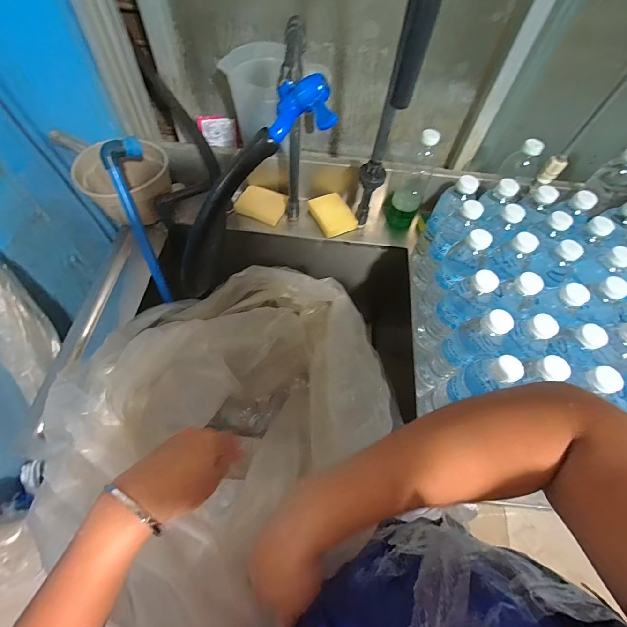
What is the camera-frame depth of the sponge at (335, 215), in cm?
74.0
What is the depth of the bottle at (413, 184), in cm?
69.6
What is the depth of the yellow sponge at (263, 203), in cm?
74.1
